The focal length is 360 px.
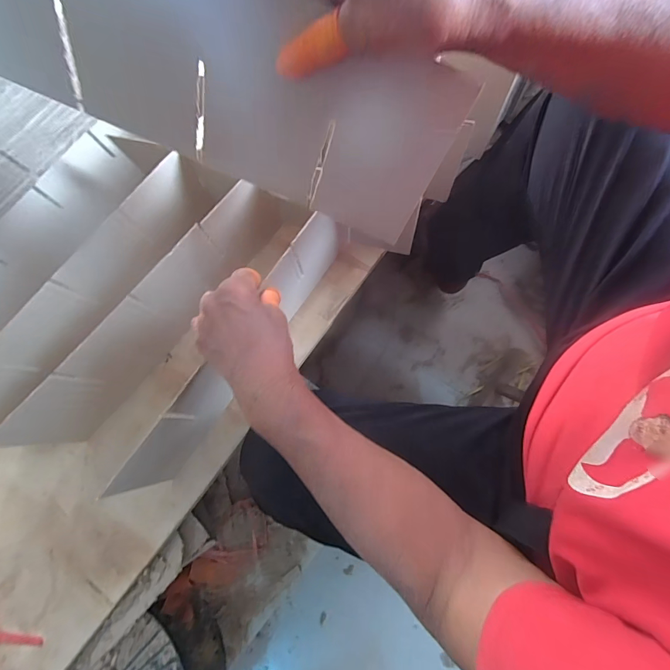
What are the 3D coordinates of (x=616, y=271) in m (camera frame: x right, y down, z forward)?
(0.278, -0.063, 0.348)

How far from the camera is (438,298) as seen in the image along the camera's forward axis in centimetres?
83.1

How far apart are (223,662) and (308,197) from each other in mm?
582

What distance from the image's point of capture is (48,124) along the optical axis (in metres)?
0.41

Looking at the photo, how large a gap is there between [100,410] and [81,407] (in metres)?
0.04

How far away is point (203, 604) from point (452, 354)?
626 millimetres

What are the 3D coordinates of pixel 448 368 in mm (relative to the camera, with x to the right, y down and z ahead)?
(252, 74, 795)

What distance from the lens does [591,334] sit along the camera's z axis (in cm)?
32.6

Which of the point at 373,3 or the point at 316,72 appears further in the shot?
the point at 316,72

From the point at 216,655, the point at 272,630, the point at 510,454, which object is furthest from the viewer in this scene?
the point at 272,630

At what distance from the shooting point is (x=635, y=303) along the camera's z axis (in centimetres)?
34.4

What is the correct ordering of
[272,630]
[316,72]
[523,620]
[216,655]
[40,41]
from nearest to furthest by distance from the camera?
[523,620] < [316,72] < [40,41] < [216,655] < [272,630]

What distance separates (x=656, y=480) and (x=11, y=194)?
2.004 feet

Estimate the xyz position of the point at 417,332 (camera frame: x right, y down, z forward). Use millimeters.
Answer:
(191, -5, 823)

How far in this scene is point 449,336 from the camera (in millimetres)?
817

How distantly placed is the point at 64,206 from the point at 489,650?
0.62 metres

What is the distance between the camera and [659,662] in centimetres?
14.6

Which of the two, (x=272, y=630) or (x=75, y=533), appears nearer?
(x=75, y=533)

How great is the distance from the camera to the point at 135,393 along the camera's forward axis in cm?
47.2

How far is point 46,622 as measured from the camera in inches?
15.81

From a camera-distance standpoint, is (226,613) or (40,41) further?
(226,613)

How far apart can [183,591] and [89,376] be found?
1.048ft

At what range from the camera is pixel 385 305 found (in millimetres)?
837
